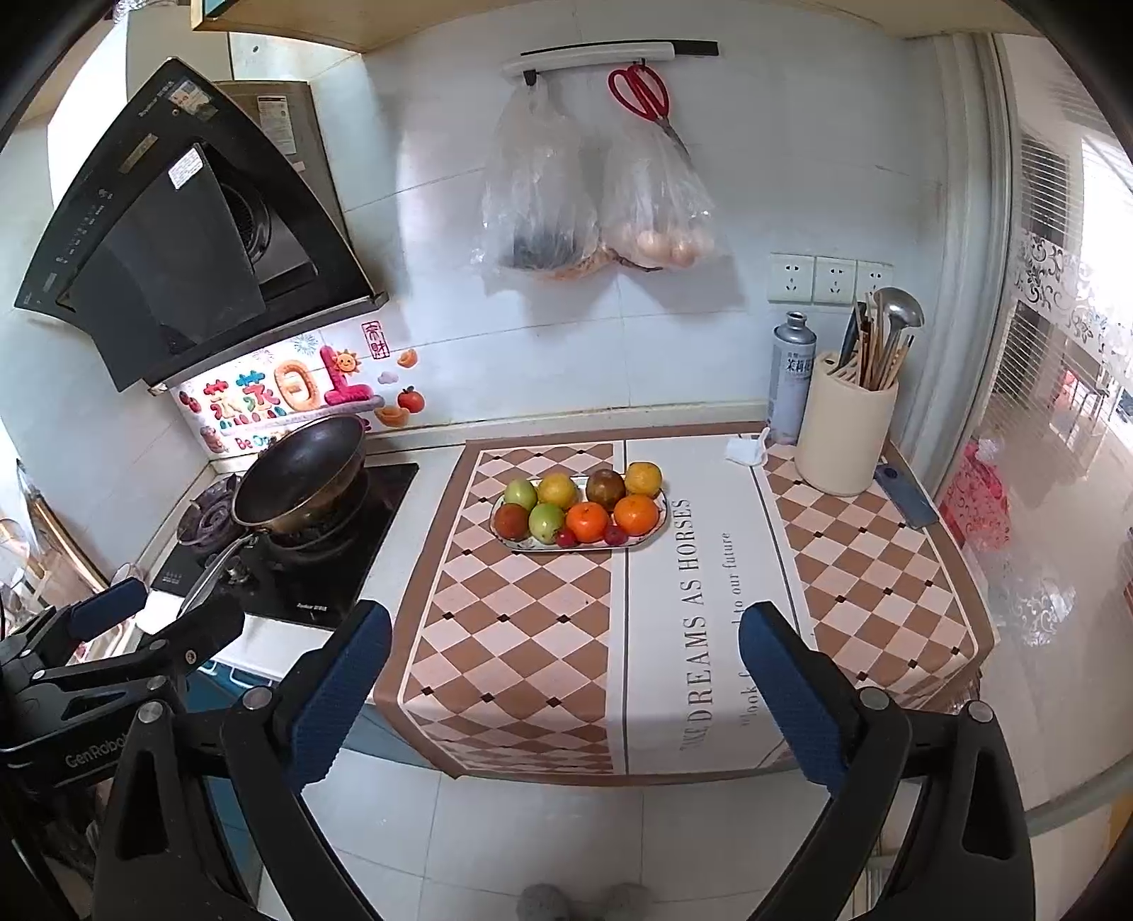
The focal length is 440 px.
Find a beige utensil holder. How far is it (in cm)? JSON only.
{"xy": [847, 420], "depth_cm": 55.8}
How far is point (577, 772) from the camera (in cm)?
61.4
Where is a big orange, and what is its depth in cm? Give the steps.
Position in the image: (635, 513)
Endpoints: (621, 498), (651, 528)
Apparent size = sqrt((651 - 621)^2 + (528 - 498)^2) = 42 px
Physical size ≈ 6.2 cm
Depth = focal length * physical size / apparent size = 440 * 6.2 / 42 = 65.0 cm
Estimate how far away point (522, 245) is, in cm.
54.5
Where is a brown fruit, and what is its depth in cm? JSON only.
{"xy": [509, 523], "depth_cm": 65.0}
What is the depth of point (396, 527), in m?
0.76
